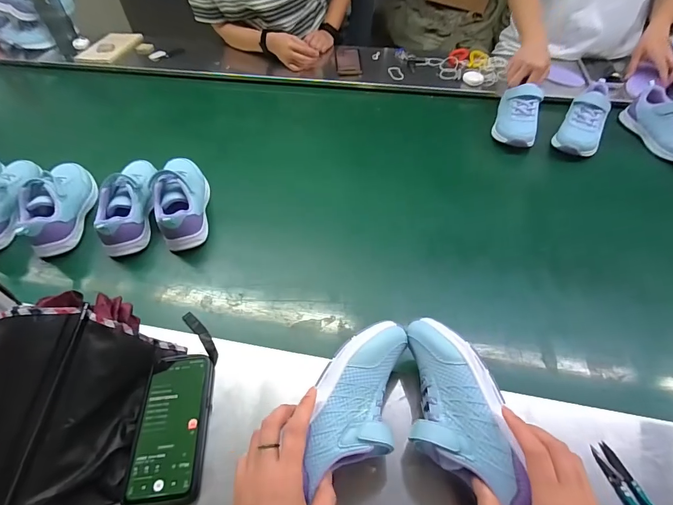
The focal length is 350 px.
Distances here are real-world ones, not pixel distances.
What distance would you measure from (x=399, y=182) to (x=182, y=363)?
527 mm

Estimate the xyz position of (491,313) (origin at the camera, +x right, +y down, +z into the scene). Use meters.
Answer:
(0.234, 0.092, 0.532)

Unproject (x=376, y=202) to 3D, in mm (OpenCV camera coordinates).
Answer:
(80, -101, 703)

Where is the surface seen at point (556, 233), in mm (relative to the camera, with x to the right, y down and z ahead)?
(395, -35, 631)

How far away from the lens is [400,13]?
7.133 feet

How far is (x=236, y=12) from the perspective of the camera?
3.262 feet

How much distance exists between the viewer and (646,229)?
61.8cm

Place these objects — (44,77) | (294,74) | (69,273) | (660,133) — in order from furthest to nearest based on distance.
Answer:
(44,77)
(294,74)
(660,133)
(69,273)

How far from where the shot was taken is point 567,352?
0.50 metres

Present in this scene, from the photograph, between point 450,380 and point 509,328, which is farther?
point 509,328

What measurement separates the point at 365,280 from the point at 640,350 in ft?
1.32

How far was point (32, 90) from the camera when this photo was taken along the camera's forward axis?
3.883ft

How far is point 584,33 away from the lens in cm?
93.9

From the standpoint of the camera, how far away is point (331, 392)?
368mm

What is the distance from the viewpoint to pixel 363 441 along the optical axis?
0.35m

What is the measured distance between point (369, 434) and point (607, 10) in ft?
4.00

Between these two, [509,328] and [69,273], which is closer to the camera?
[509,328]

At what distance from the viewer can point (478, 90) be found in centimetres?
93.6

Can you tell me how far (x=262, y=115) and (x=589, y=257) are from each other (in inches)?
31.47

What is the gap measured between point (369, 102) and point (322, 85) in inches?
6.13

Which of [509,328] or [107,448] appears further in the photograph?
[509,328]

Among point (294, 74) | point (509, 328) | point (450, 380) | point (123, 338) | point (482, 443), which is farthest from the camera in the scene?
point (294, 74)

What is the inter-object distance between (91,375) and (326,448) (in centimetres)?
27.6
